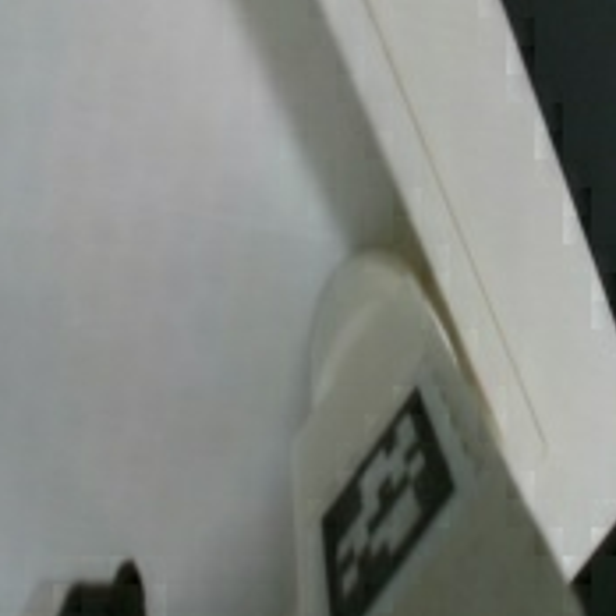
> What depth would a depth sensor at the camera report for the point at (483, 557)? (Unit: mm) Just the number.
64
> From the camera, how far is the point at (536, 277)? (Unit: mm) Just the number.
117
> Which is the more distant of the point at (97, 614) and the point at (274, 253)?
point at (274, 253)
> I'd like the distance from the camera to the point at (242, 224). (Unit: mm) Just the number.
140
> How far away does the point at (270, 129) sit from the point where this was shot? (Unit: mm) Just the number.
136
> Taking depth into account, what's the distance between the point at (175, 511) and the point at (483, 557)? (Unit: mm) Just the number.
105
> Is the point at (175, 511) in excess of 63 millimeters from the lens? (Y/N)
Y
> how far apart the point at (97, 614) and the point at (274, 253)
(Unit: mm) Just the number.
74
